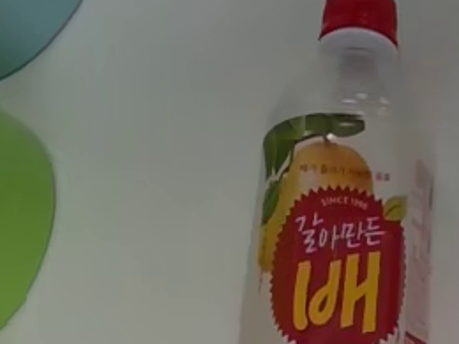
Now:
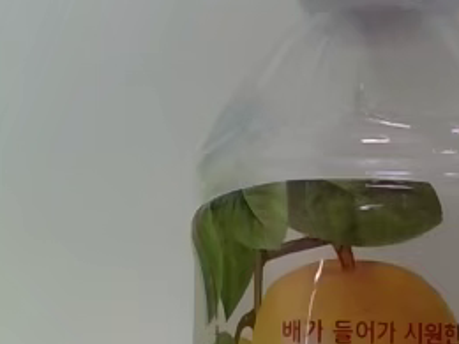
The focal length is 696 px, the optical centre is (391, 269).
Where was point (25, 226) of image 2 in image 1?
[126, 150]
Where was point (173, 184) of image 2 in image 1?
[228, 125]
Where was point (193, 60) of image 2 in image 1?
[243, 51]
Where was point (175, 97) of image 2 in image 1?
[231, 73]
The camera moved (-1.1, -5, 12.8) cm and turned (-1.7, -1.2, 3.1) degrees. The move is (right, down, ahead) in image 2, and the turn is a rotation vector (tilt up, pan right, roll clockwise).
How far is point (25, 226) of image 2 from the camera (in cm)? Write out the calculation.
Same point in image 1: (126, 150)
Lens distortion: small
Corrected for the turn = (126, 150) rotated by (1.7, 1.2, -3.1) degrees = (135, 144)
Shift in x = 135 - 25 = 110 px
Pixels from centre = 135 - 391 = -256 px
Depth = (focal length · move right - pixels from centre · move ahead) / shift = (696 · (-1.1) - (-256) · 12.8) / 110 = (-765.6 - (-3276.8)) / 110 = 2511.2 / 110 = 22.8 cm
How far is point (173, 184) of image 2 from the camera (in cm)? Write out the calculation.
Same point in image 1: (228, 125)
Lens distortion: small
Corrected for the turn = (228, 125) rotated by (1.7, 1.2, -3.1) degrees = (234, 113)
Shift in y = 113 - 184 = -71 px
Pixels from centre = 113 - 269 = -156 px
Depth = (focal length · move down - pixels from centre · move ahead) / shift = (696 · (-5) - (-156) · 12.8) / (-71) = (-3480 - (-1996.8)) / (-71) = -1483.2 / (-71) = 20.9 cm
